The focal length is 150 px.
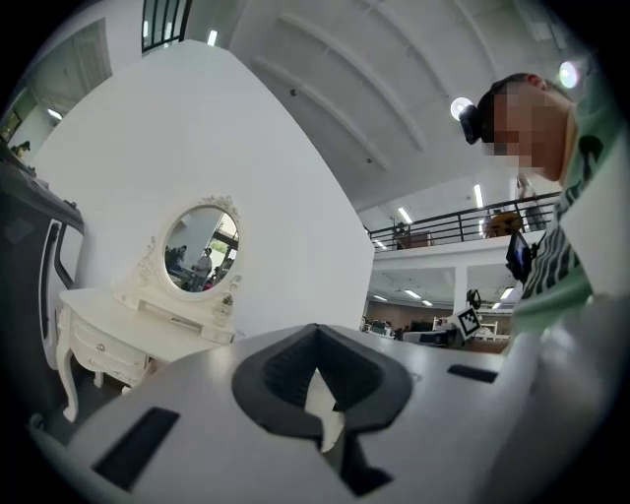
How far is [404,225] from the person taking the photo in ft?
11.93

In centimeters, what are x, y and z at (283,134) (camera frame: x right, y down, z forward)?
(-30.3, -119.8, 125.7)

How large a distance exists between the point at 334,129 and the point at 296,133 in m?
3.68

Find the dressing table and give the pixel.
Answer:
(117, 330)

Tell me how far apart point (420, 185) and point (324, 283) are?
4938mm

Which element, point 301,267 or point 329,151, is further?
point 329,151

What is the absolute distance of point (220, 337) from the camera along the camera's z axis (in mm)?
682

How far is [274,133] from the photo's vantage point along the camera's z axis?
1.19m

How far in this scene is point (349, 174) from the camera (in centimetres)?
503.3

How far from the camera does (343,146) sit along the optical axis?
4.25m

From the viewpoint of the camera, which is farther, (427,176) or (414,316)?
(414,316)

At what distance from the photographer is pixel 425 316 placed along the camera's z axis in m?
5.43

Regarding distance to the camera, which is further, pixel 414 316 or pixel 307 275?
pixel 414 316

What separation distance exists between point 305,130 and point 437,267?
5334 millimetres

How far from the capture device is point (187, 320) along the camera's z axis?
64.1 cm

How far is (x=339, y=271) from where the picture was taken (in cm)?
148.9

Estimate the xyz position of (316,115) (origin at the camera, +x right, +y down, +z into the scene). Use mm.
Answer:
(77, -4177, 3582)

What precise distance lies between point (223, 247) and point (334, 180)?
1.34m
